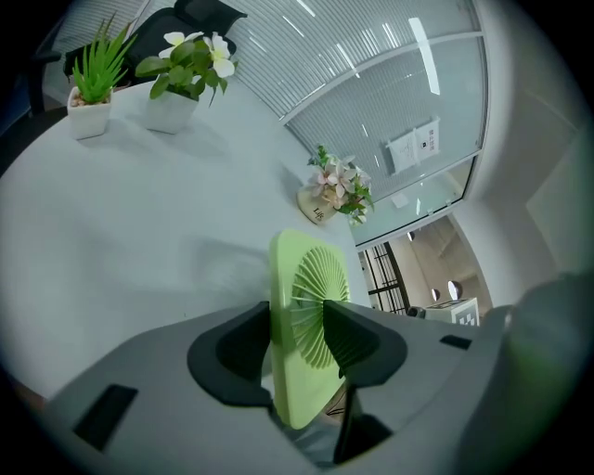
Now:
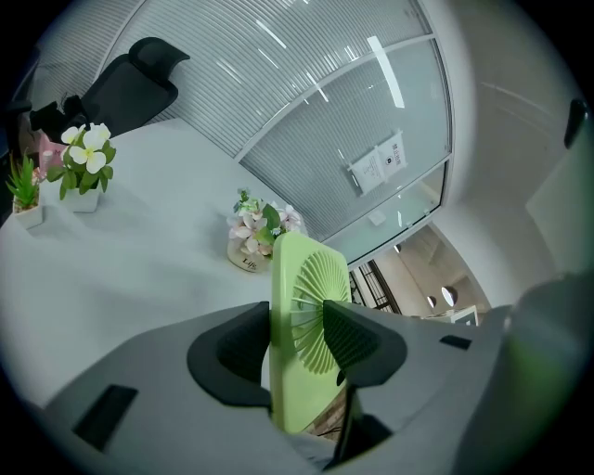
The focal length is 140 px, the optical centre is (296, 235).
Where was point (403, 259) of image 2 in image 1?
[414, 248]
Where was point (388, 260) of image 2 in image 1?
[400, 246]
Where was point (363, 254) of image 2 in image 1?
[380, 235]
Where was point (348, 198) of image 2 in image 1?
[380, 174]
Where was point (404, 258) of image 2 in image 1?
[415, 247]
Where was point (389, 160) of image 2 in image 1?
[424, 145]
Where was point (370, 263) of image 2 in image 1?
[386, 244]
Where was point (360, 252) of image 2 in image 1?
[378, 232]
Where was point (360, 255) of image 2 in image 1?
[377, 235]
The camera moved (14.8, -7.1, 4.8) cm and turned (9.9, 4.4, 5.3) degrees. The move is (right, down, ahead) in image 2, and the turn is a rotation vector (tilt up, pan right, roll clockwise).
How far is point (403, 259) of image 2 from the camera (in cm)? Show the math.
Same point in image 1: (414, 248)
Lens distortion: too large to triangulate
Depth by eye ≈ 569.6 cm
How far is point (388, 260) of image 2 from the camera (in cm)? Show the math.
Same point in image 1: (400, 246)
Lens distortion: too large to triangulate
Depth by eye ≈ 546.8 cm
